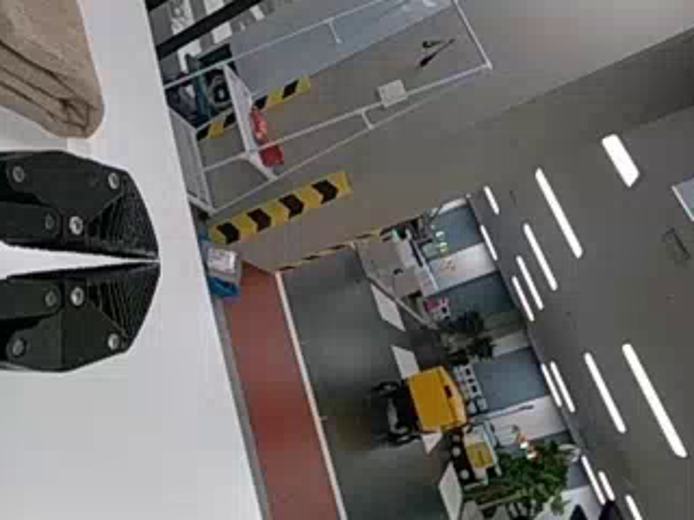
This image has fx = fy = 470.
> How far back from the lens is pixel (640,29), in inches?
81.7 inches
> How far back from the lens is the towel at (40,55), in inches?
14.0 inches
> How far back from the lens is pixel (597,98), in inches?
91.1 inches
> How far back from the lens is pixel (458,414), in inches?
180.7 inches
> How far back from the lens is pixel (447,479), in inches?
279.3 inches
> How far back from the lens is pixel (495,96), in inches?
86.5 inches
